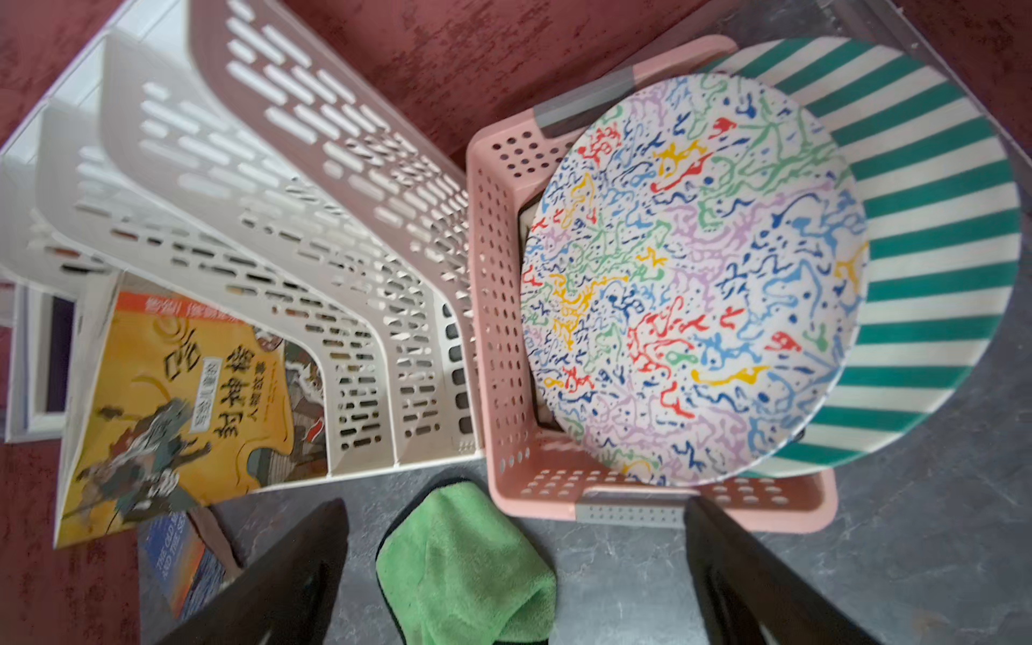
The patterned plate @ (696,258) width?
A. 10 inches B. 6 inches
A
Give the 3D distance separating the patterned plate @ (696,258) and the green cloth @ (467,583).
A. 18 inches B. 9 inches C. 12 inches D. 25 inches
C
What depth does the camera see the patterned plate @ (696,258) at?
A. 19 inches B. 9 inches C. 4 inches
B
